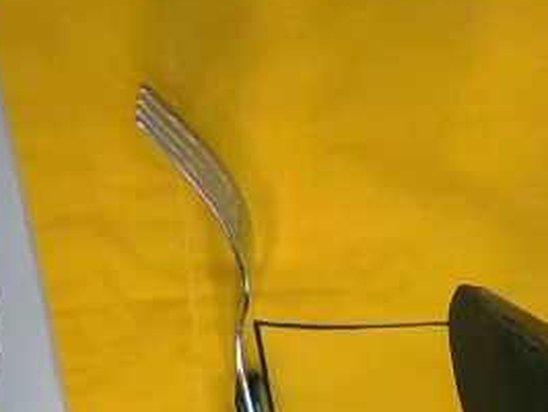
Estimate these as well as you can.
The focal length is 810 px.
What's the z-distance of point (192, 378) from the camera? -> 24.7 cm
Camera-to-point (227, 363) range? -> 24.6 cm
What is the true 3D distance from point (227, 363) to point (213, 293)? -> 2.7 cm
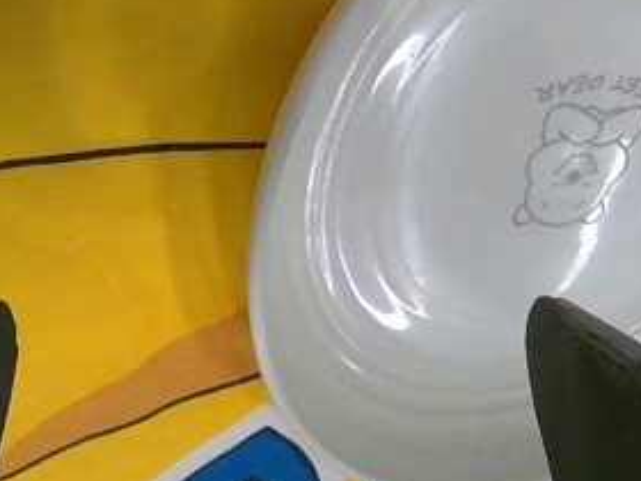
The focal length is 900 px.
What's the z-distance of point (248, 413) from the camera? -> 24.2 cm
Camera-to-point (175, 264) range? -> 20.4 cm
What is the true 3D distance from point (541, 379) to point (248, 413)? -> 11.4 cm
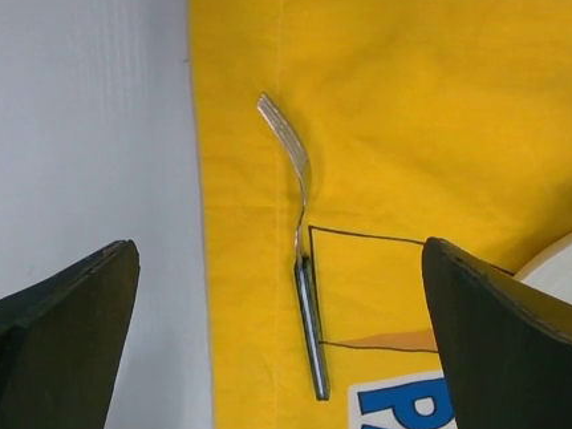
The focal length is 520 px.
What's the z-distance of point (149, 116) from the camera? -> 26.5 cm
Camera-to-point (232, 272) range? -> 31.3 cm
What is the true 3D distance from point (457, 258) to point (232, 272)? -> 20.3 cm
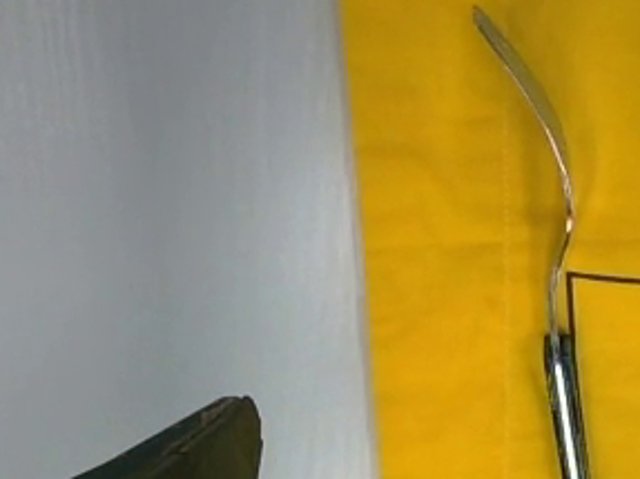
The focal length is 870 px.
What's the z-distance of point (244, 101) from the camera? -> 23.8 cm
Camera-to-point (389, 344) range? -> 26.5 cm
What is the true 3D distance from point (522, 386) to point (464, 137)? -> 8.5 cm
